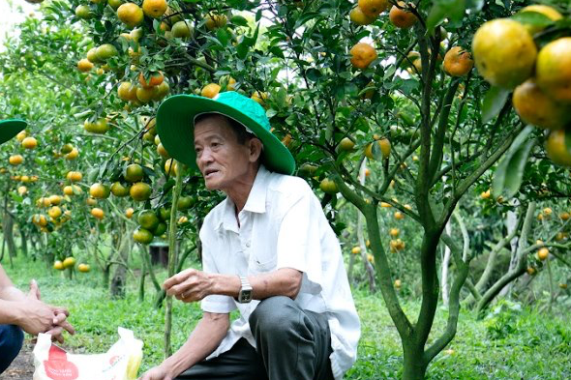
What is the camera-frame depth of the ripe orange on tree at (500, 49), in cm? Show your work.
Opposite edges: (504, 18), (504, 88)
Actual size across the view: about 9.4 cm
Size in the image = 88 - 18 = 70 px
Focal length: about 920 px
Distance = focal length * actual size / size in the image = 920 * 9.4 / 70 = 123.5 cm
